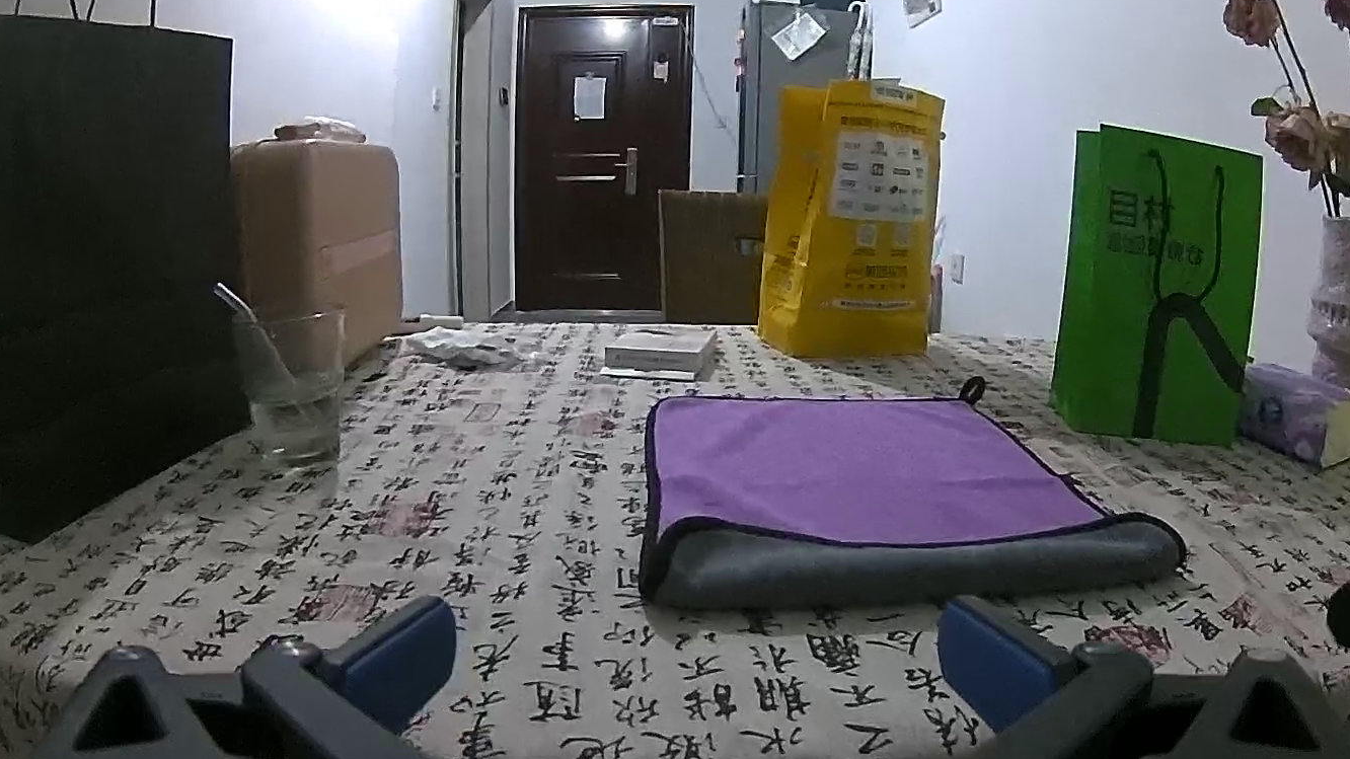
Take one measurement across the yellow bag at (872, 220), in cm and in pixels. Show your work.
Physical size ≈ 19.2 cm
Edges: (767, 215), (933, 224)
Apparent size = √((933 − 767)² + (224 − 215)²) = 166 px
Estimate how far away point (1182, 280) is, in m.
0.552
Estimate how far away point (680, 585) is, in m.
0.334
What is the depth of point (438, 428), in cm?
56.6
